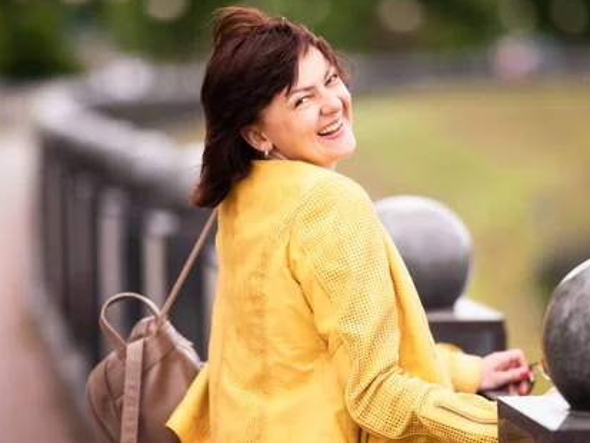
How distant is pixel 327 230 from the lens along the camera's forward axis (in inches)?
167

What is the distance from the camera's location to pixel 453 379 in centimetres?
493

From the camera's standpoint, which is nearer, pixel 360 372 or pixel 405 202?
pixel 360 372

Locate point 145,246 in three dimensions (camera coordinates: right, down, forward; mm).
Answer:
(-556, 93, 9165)

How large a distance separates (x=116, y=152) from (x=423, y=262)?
6.03 meters

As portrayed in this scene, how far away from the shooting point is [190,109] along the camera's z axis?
203 ft

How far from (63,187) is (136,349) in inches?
388

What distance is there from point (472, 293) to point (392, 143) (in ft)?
96.4

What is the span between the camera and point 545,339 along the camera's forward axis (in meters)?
3.86

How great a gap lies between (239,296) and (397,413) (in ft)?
1.56

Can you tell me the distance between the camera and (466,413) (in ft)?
13.8

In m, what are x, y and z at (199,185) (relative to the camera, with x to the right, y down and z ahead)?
(-0.18, -0.07, 4.65)

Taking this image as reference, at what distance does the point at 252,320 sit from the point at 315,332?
157 mm

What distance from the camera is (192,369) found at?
5.16 metres

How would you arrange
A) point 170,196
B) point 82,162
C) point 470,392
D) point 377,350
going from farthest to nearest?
point 82,162
point 170,196
point 470,392
point 377,350

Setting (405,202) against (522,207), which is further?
(522,207)

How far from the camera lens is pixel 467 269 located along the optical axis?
18.8 ft

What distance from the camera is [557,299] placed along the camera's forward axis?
382 centimetres

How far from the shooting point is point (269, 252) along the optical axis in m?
4.41

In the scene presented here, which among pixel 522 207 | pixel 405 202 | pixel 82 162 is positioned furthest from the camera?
pixel 522 207

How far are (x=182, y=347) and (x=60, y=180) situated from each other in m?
10.1

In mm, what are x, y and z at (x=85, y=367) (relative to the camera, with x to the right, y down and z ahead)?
(-1001, 698, 11788)

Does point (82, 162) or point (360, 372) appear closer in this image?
point (360, 372)
